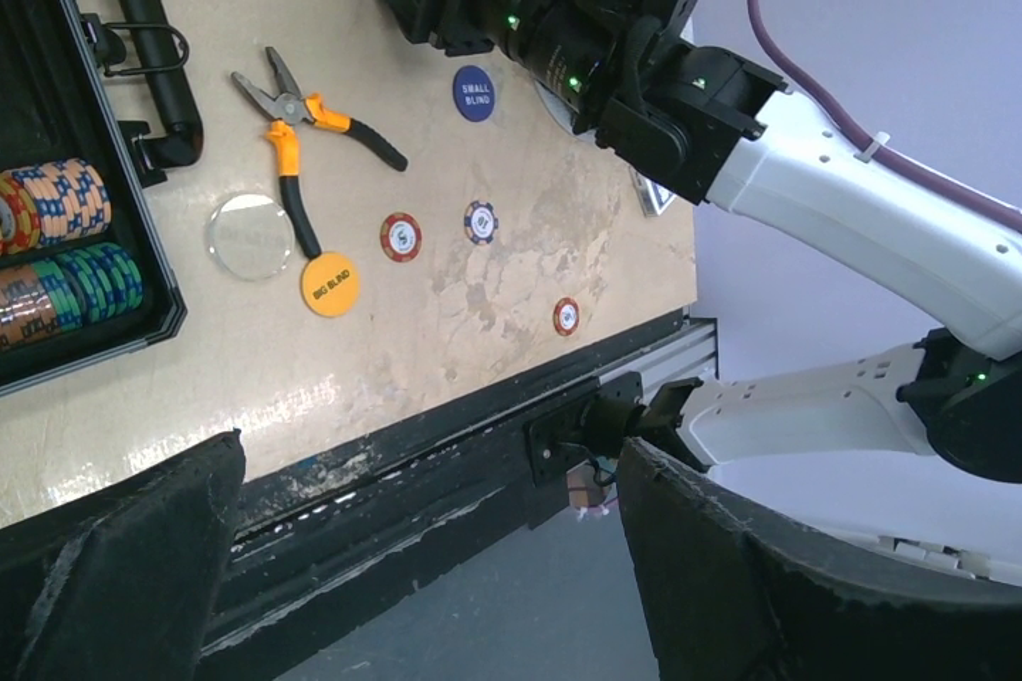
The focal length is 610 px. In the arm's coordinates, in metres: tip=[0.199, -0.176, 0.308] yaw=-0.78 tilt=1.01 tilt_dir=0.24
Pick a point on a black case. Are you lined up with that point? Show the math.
Black case: at (17, 39)
Going straight down, the gripper lands at: (130, 369)
Gap right in the image ≈ -0.058 m
Gap up in the image ≈ 0.173 m
Image right, in the arm's axes = (cos(yaw), sin(yaw)) = (cos(-0.78), sin(-0.78)) = (0.711, -0.703)
Image up, in the arm's axes = (-sin(yaw), cos(yaw)) = (0.703, 0.711)
Move = gap right * image right + gap up * image up = -0.058 * (0.711, -0.703) + 0.173 * (0.703, 0.711) = (0.080, 0.164) m
New position = tip + move = (0.199, -0.176) + (0.080, 0.164) = (0.279, -0.012) m
Length of the move = sqrt(0.080^2 + 0.164^2) = 0.182 m
Lined up (within 0.02 m)? 0.182 >= 0.02, so no
